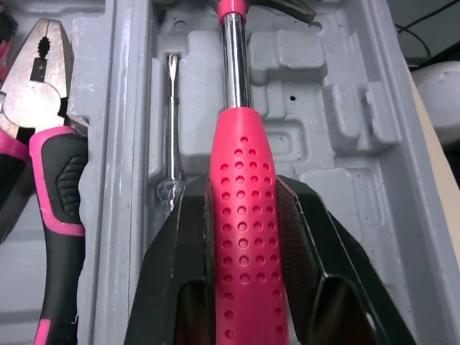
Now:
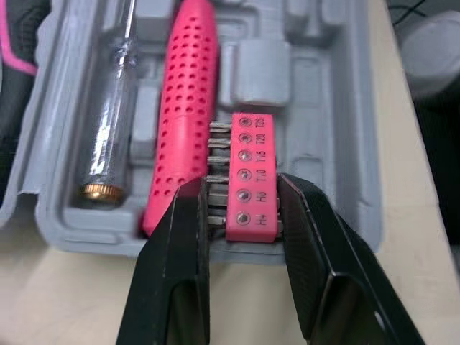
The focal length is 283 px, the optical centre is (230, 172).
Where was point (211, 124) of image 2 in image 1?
hidden
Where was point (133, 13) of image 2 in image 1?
[175, 147]
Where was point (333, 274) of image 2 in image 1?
on the gripper
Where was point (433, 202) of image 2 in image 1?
out of view
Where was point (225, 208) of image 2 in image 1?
out of view
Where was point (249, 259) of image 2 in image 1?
out of view
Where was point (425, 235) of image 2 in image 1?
out of view
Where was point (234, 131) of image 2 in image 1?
hidden
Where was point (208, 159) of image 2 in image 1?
hidden
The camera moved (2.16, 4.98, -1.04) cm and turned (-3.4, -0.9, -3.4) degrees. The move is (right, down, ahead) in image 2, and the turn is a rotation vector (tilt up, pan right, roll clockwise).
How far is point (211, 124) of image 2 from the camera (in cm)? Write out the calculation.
Match in image 1: hidden, so can't triangulate
Estimated depth ≈ 10.8 cm
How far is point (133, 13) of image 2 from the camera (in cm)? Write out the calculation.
Match in image 1: (175, 147)
Lens distortion: small
Corrected for the turn = (175, 147) rotated by (3.4, 0.9, 3.4) degrees = (181, 127)
Parallax in y = 127 − 13 = 114 px
Pixels from centre = 127 − 172 = -45 px
Depth = (focal length × move down − pixels from centre × move ahead) ÷ parallax = (283 × 4.98 − (-45) × (-1.04)) ÷ 114 = (1409.34 − 46.8) ÷ 114 = 1362.54 ÷ 114 = 12.0 cm
